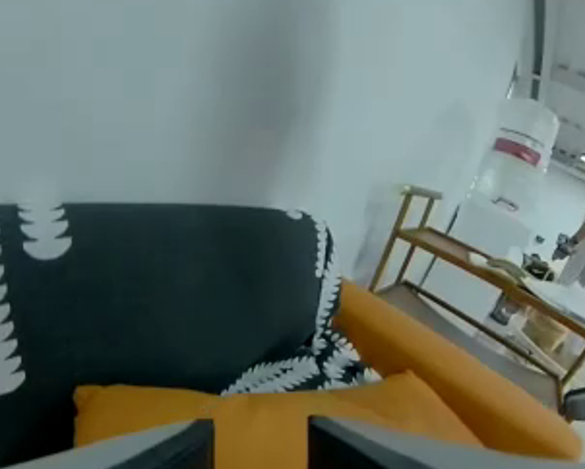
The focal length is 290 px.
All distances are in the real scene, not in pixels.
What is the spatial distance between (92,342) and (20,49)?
296 mm

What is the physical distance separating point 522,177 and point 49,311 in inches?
57.85

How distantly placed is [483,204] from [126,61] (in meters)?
1.308

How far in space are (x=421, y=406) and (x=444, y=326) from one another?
58.1 centimetres

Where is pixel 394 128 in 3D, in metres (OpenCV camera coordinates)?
(0.264, -0.276, 0.745)

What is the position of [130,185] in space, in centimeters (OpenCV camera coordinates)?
(-18.9, -6.3, 31.7)

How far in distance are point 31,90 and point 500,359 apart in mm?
1154

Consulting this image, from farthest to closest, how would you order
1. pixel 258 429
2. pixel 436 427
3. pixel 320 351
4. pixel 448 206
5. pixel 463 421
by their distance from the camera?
pixel 448 206 → pixel 320 351 → pixel 463 421 → pixel 436 427 → pixel 258 429

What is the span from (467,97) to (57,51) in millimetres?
1360

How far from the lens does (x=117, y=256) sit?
27.3 cm

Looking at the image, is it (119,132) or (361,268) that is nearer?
(119,132)

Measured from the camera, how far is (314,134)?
0.533 metres

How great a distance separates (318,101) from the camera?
0.505m

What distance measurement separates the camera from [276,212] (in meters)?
0.496

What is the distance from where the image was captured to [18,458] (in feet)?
0.576

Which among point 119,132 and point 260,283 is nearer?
point 119,132

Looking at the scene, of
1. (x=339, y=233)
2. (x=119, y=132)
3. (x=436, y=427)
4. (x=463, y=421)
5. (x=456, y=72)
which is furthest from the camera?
(x=456, y=72)

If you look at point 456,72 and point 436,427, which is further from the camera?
point 456,72

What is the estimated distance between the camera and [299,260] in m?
0.519

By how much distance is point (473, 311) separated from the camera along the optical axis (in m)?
1.457

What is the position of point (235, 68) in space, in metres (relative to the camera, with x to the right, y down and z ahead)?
(-0.070, -0.220, 0.362)

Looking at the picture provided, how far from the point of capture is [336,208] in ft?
2.281

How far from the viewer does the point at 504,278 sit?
626 mm
